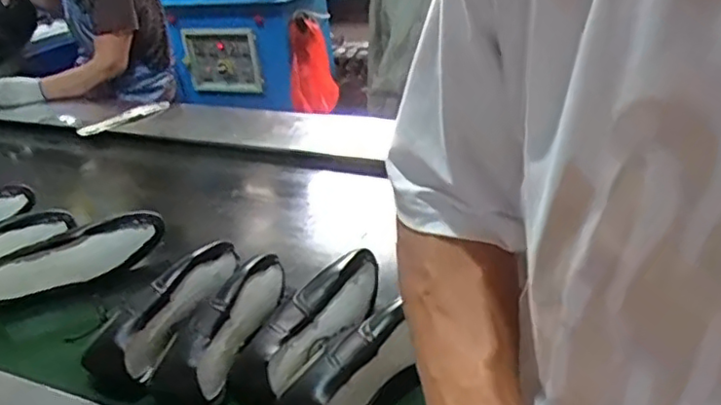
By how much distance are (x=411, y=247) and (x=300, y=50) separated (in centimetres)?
256.2

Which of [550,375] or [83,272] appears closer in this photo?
[550,375]

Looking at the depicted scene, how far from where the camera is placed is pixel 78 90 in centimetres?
204.2

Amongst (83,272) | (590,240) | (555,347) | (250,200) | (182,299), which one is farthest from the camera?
(250,200)

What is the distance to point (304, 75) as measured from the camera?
2.878 m

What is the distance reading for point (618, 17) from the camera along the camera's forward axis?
0.236m

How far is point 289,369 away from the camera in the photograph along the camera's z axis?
810 mm

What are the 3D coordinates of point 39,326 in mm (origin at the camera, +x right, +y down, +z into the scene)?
(-527, 204, 1066)

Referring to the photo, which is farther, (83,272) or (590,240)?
(83,272)

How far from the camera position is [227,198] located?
59.21 inches

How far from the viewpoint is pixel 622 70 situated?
23.9 cm

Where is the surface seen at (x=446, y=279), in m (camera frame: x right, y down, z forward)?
(0.055, 0.049, 0.414)

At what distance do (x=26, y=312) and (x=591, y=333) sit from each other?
1.015m

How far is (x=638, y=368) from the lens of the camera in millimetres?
285

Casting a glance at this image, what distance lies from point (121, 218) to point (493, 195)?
874 millimetres

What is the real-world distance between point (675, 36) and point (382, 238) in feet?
3.089

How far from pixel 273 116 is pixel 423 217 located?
132.6 centimetres

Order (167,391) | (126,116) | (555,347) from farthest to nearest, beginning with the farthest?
(126,116)
(167,391)
(555,347)

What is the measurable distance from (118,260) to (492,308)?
88.5 cm

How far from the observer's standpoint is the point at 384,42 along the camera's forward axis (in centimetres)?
192.9

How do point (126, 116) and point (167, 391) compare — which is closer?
point (167, 391)

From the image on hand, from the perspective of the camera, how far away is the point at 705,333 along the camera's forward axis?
255 mm

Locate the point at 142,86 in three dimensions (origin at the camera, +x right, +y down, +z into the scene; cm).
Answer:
(-70.4, -37.7, 210.0)
